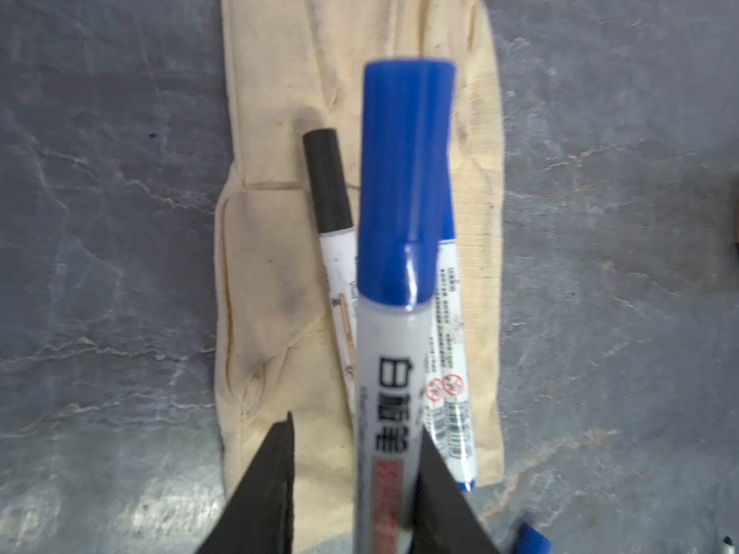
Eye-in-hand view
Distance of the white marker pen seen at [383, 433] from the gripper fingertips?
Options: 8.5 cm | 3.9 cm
3.9 cm
